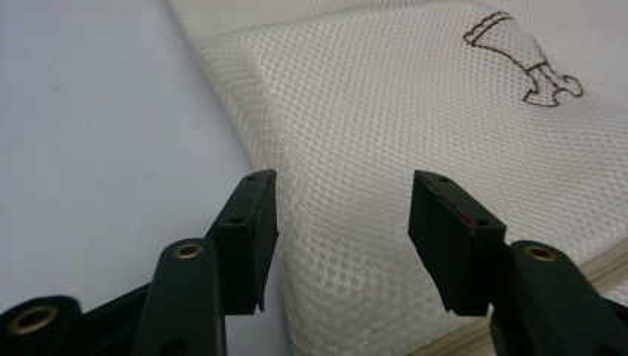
farther from camera: the spot at pixel (288, 294) or the spot at pixel (473, 39)?
The spot at pixel (473, 39).
Depth of the spot at pixel (108, 98) from the viewer?
6.8 in.
The spot at pixel (539, 20) is how far from the camera?
9.0 in.
Tell me the distance from the camera to the spot at pixel (271, 143).
5.5 in.
nearer the camera? the spot at pixel (621, 221) or the spot at pixel (184, 22)
The spot at pixel (621, 221).
